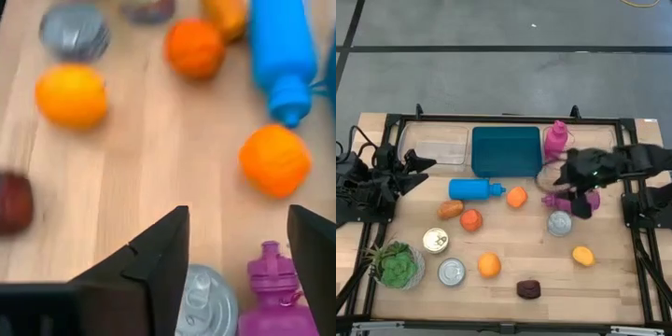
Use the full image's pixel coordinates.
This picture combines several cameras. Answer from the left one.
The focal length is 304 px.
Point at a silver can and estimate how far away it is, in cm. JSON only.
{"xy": [206, 301], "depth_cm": 28.7}
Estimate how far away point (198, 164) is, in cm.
36.1
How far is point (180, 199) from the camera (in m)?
0.35
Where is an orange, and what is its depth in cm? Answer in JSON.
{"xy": [274, 160], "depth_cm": 28.8}
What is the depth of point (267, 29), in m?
0.36
